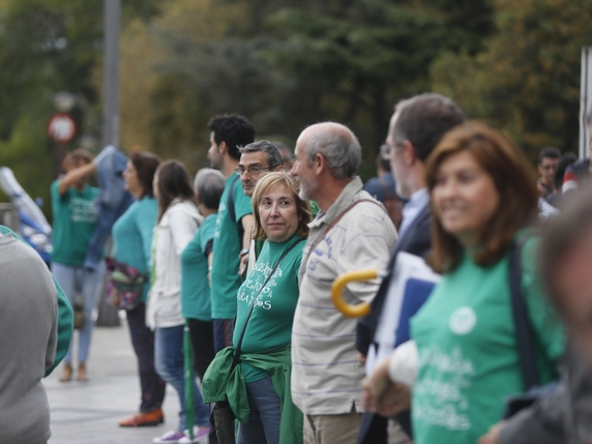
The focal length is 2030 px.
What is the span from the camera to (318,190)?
869cm

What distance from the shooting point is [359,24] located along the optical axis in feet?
215

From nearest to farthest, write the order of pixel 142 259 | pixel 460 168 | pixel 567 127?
pixel 460 168, pixel 142 259, pixel 567 127

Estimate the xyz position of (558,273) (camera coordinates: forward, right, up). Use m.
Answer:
(2.56, 0.33, -0.07)

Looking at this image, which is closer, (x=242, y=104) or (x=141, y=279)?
(x=141, y=279)

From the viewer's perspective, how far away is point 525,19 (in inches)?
1726

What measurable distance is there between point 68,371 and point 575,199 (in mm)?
19397

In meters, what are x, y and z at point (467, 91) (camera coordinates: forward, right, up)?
(47.92, 4.04, 3.07)

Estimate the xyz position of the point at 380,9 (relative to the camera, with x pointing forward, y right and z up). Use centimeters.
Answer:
(6551, 272, 684)

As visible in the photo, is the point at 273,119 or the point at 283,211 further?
the point at 273,119

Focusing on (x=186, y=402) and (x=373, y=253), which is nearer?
(x=373, y=253)

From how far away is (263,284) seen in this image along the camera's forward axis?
1033 cm

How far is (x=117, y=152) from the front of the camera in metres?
22.1

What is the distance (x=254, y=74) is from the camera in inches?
2770

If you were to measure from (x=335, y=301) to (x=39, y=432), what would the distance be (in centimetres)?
182

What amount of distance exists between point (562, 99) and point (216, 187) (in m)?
30.5

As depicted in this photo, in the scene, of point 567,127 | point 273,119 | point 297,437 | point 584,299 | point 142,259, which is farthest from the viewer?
point 273,119

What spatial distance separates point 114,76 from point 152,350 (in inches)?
658

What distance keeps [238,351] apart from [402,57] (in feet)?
171

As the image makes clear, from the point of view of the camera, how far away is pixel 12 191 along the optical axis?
29579 mm

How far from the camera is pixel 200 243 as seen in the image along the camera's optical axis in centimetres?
1479

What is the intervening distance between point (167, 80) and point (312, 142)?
222 feet

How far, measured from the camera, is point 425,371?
5450 millimetres
